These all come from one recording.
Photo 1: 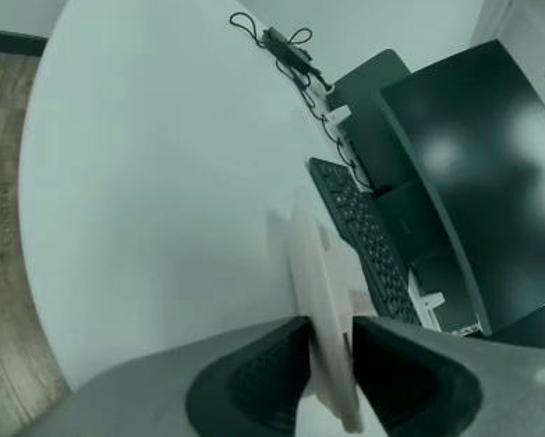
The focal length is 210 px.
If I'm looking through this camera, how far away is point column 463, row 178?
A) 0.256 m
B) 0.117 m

A) 0.256 m

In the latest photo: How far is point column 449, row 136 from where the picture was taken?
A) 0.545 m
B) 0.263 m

B) 0.263 m

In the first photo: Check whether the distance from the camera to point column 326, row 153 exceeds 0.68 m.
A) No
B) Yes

A) No

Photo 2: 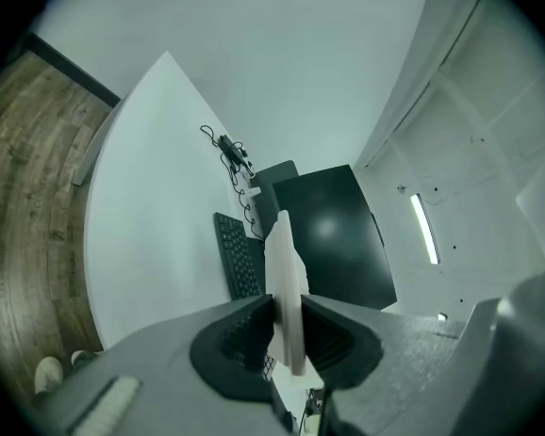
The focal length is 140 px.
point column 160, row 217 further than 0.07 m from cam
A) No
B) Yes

B) Yes

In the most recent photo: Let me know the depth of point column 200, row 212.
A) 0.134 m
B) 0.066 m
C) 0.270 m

C) 0.270 m

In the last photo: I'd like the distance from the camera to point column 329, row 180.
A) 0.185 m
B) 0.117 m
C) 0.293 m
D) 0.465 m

D) 0.465 m

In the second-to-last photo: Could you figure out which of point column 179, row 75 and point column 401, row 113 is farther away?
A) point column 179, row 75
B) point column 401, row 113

B) point column 401, row 113

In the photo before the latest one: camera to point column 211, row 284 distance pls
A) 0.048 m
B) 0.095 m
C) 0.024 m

B) 0.095 m

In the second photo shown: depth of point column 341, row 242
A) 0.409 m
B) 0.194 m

A) 0.409 m

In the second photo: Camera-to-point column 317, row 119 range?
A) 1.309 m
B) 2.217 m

A) 1.309 m

